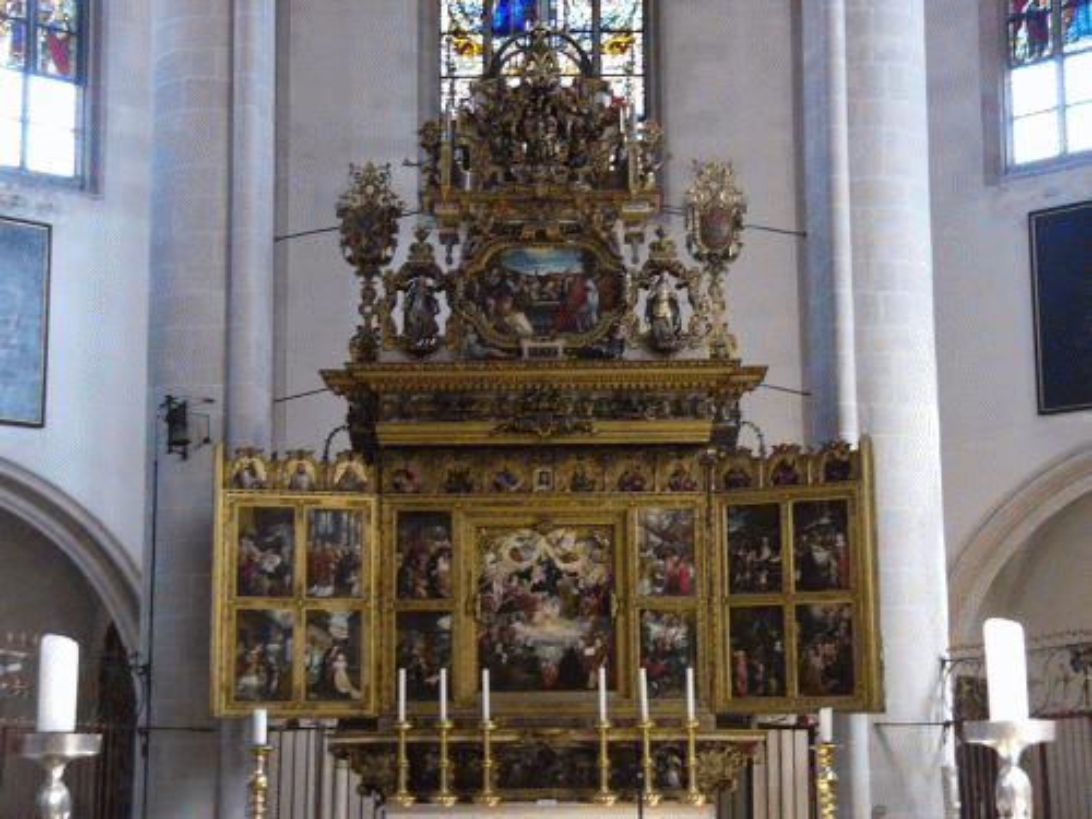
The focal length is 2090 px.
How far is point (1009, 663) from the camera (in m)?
5.559
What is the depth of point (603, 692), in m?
13.832
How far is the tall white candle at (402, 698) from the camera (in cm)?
1391.0
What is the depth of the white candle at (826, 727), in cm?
1308.6
